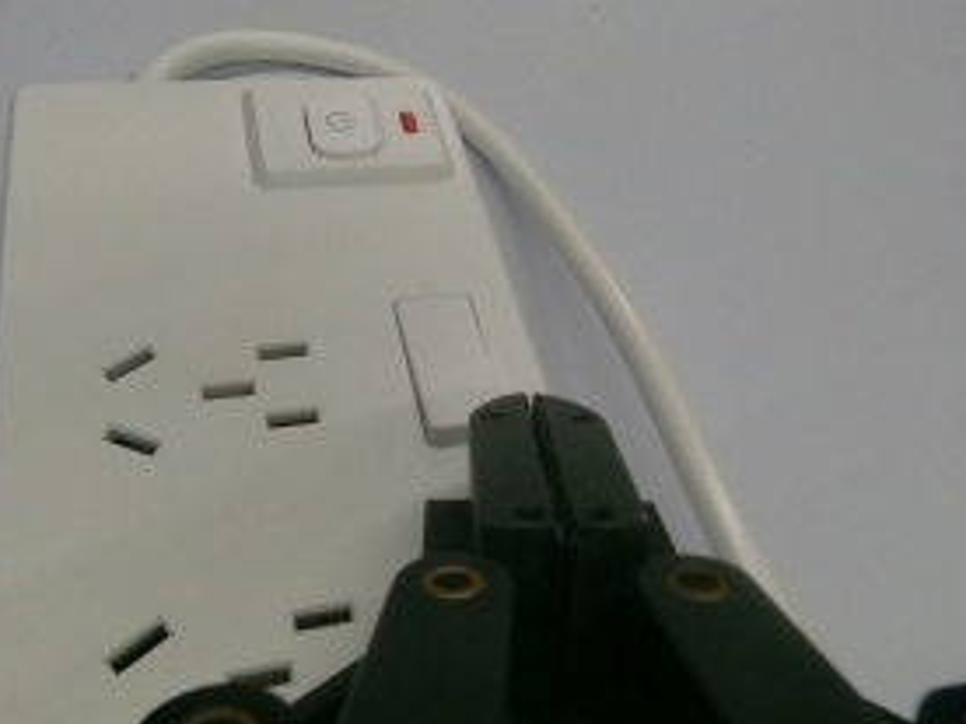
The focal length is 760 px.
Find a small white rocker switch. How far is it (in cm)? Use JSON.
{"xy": [446, 365], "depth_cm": 12.4}
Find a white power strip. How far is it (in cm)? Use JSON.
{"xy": [236, 456], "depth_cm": 11.1}
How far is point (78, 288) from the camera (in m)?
0.12
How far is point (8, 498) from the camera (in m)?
0.10
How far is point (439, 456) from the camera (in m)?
0.12
